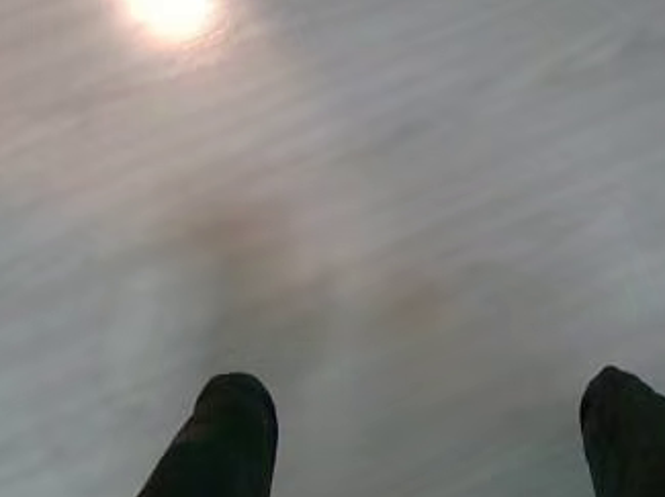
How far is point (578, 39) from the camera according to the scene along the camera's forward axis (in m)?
0.74

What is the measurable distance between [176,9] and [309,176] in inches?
8.28

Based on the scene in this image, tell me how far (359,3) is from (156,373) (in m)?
0.37

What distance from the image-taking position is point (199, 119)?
0.74m

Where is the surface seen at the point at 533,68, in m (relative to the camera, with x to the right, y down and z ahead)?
(0.174, -0.156, 0.729)

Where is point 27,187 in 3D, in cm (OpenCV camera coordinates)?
(-26.5, -5.3, 74.6)

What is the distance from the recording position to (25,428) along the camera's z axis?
68.5 centimetres

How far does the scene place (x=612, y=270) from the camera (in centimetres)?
66.7

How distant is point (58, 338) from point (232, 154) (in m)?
0.21

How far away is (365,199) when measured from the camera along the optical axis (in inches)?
27.69

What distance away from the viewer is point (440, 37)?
0.75 meters

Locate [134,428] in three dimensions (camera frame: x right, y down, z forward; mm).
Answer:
(-158, 143, 673)

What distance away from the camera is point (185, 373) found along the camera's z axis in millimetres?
680

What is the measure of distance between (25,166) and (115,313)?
0.534ft

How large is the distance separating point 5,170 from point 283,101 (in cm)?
25.2

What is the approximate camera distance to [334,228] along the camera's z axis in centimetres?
69.9

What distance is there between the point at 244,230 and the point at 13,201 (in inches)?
8.21

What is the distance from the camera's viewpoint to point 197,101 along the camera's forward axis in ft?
2.45
